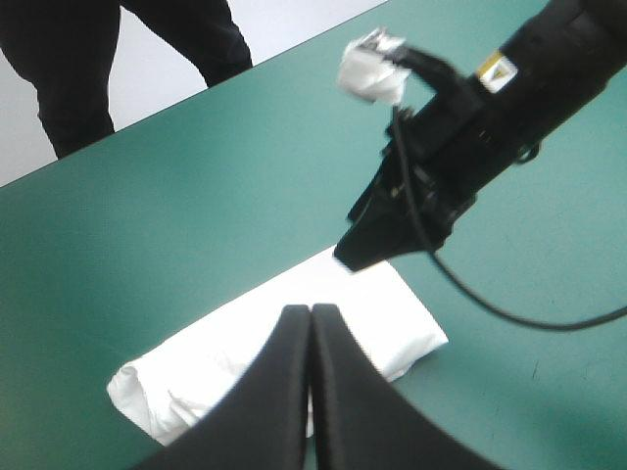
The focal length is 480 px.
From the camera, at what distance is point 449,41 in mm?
693

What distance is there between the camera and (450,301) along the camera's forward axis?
0.502 meters

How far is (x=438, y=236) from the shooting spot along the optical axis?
33.2cm

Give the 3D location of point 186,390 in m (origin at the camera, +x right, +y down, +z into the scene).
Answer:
(-0.117, 0.171, 0.463)

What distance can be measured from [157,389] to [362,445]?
0.453m

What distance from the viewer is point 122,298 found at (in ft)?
1.693

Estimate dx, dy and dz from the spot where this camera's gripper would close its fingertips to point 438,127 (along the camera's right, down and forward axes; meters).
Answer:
(0.081, -0.085, 0.191)

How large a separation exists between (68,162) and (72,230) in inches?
3.97

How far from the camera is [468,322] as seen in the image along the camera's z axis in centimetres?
49.1

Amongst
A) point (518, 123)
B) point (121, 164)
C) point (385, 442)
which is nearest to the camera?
point (385, 442)

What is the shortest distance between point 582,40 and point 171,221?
43.9 centimetres

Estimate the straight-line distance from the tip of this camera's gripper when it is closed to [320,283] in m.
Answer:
0.397

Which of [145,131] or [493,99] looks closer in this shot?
[493,99]

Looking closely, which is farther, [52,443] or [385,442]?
[52,443]

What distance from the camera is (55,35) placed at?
30.11 inches

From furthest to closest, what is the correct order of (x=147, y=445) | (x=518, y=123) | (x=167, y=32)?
(x=167, y=32), (x=147, y=445), (x=518, y=123)

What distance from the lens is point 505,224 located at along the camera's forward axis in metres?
0.545

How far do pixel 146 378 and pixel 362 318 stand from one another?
0.219 m

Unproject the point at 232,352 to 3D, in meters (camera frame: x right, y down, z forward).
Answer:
(-0.075, 0.139, 0.476)

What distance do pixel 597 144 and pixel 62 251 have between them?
641mm

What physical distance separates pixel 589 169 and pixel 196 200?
1.529 ft

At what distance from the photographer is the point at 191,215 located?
0.564 m

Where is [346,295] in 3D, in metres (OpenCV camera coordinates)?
(0.038, 0.089, 0.507)

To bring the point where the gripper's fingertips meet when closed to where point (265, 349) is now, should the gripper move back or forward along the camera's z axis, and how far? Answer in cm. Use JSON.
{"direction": "back", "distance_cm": 2.7}

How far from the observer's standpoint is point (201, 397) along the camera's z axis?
1.497ft

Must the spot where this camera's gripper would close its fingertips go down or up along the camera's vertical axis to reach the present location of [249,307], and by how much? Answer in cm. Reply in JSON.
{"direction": "down", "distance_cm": 6.9}

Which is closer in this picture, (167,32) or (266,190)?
(266,190)
